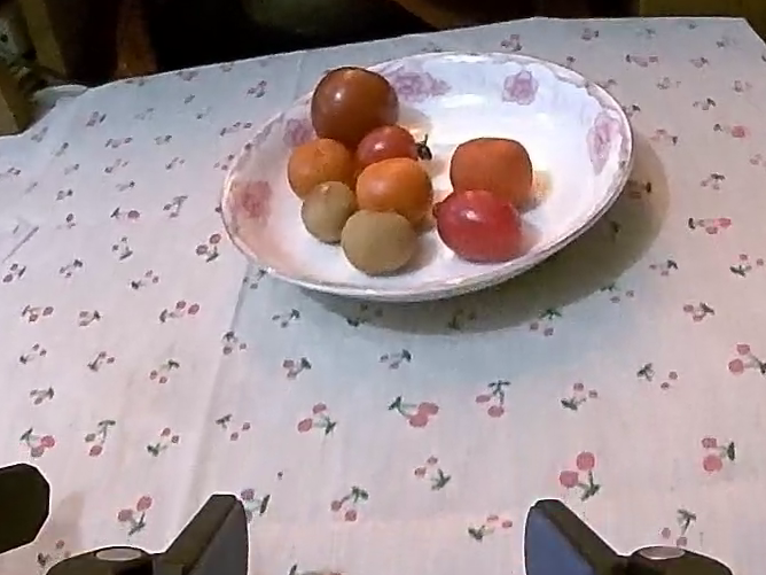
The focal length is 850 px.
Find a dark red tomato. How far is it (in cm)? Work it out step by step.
Location: (475, 224)
Edge pixels: (437, 226), (522, 226)
Apparent size = 522 − 437 = 85 px
Physical size ≈ 3.4 cm
Depth = focal length × physical size / apparent size = 850 × 3.4 / 85 = 34.0 cm
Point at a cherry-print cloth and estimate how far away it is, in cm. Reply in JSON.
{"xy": [717, 380], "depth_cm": 28.6}
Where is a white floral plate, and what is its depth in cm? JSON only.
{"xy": [570, 125], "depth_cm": 39.0}
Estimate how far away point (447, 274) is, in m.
0.346
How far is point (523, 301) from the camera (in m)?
0.337
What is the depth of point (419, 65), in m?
0.431
